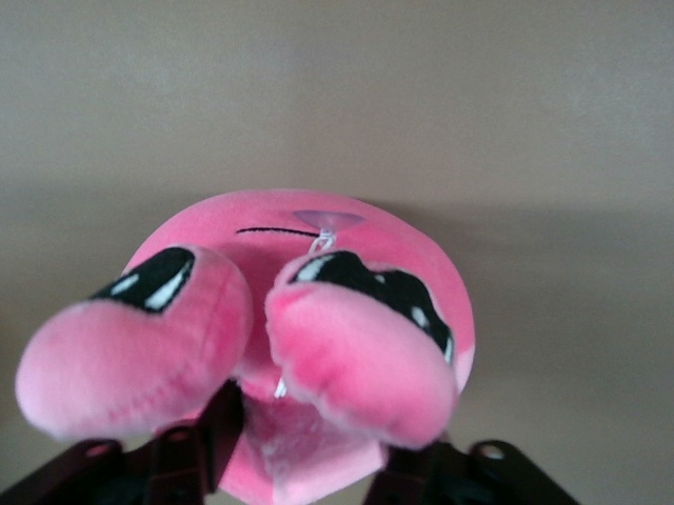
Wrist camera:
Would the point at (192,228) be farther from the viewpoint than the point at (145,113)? No
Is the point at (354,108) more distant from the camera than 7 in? Yes
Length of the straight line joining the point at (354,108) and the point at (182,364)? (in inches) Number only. 7.4
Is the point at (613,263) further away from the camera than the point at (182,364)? Yes
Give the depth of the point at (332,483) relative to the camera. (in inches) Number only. 6.2
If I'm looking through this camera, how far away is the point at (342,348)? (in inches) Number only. 3.7
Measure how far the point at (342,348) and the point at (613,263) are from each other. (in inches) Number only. 9.2
